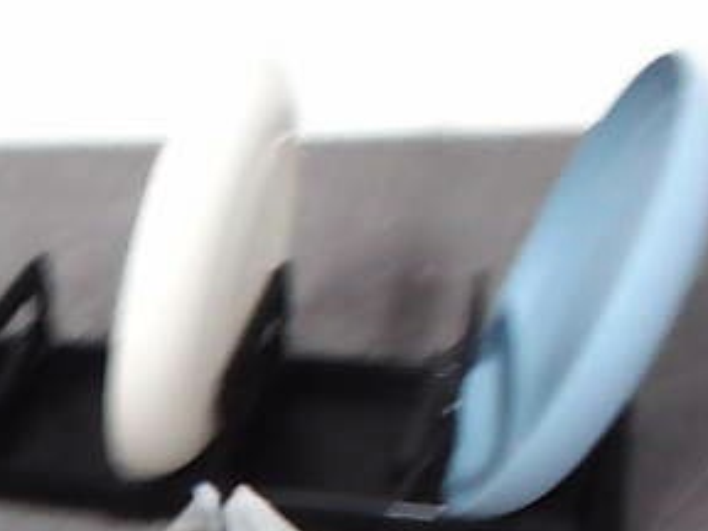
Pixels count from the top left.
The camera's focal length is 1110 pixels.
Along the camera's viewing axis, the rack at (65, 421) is 0.553 m out.
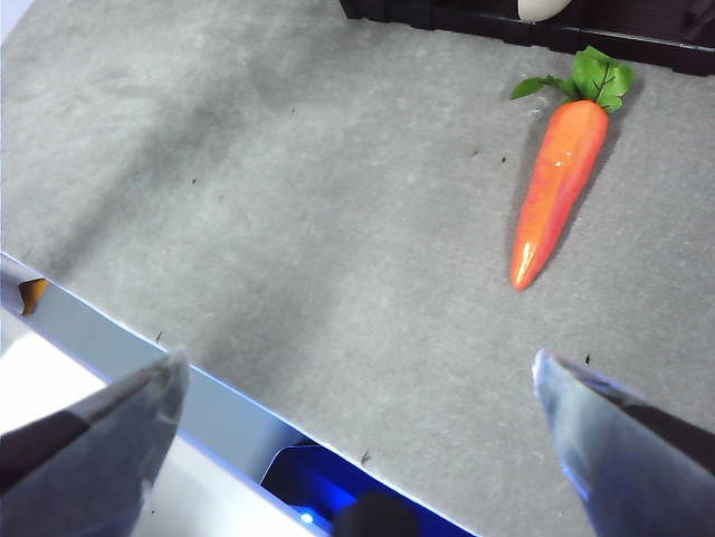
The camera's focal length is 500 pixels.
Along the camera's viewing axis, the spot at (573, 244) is 0.357 m out.
